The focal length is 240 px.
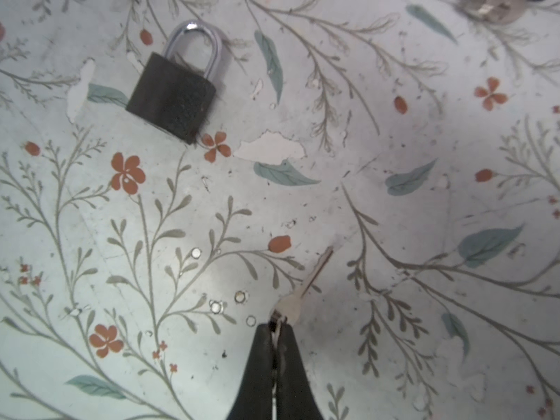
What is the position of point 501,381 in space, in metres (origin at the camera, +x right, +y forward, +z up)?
(0.102, 0.112, -0.074)

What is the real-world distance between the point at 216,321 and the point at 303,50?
13.0 centimetres

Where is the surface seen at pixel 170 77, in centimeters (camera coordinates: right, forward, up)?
(-4.9, 10.2, 5.5)

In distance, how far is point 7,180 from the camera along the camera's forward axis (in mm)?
115

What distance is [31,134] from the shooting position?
11.5 centimetres

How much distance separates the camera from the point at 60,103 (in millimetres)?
115

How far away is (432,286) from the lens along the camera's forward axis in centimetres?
11.2

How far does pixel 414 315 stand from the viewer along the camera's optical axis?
11.2cm

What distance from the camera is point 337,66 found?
11.3cm

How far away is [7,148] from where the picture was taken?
11.5cm

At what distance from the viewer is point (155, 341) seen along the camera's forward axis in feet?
0.375

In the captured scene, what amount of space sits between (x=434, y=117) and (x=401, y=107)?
0.016 meters

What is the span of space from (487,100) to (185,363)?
0.610 ft

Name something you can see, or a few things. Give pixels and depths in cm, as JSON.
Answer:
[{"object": "key", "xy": [305, 285], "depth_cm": 11.3}]

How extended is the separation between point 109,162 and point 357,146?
0.122 metres
